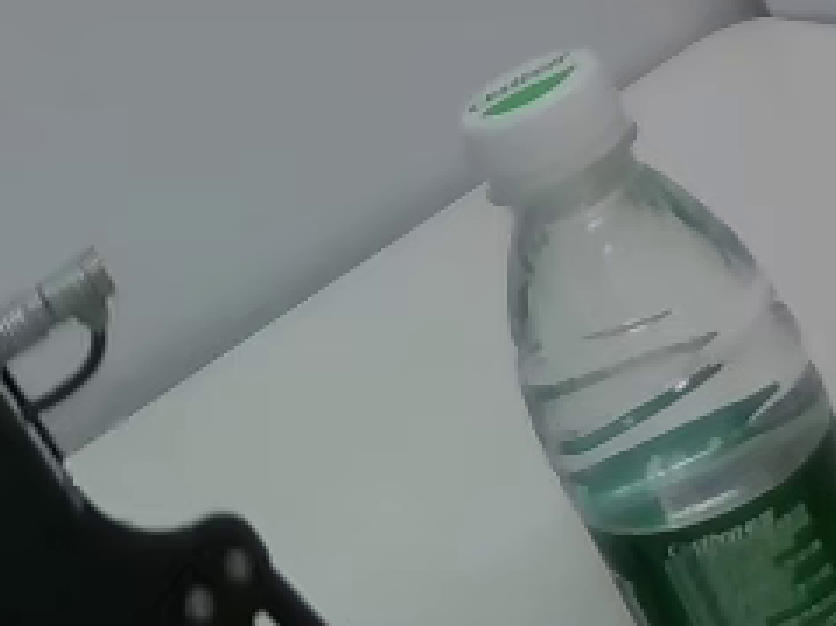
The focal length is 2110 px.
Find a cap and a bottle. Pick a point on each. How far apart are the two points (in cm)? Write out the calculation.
Cap: pixel (543, 124), depth ≈ 42.5 cm
Bottle: pixel (676, 403), depth ≈ 44.5 cm
Gap across the image ≈ 6.3 cm
Depth gap = 44.5 - 42.5 = 2.0 cm
Total distance = sqrt(gap across the image^2 + depth gap^2) = sqrt(6.3^2 + 2.0^2) = 6.6 cm
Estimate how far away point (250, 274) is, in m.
0.903
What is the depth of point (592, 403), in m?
0.451
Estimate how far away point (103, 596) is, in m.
0.400
